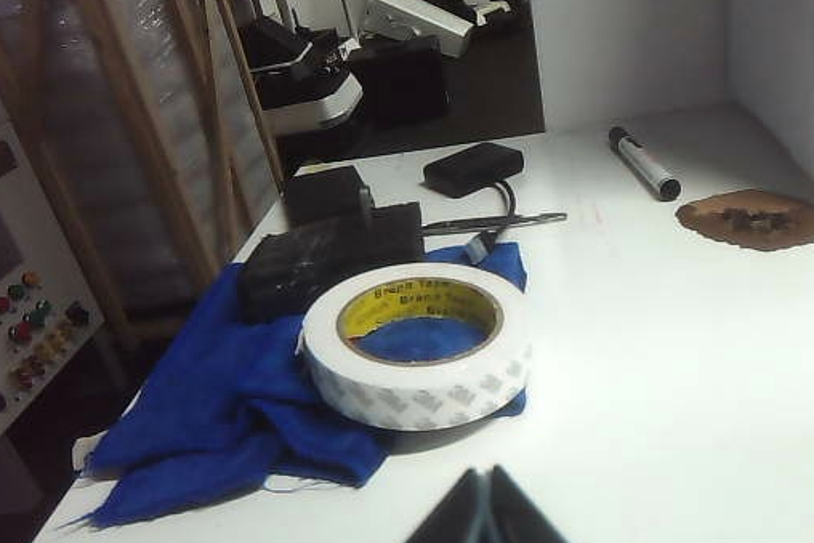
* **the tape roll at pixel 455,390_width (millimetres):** 100
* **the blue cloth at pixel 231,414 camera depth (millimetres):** 351
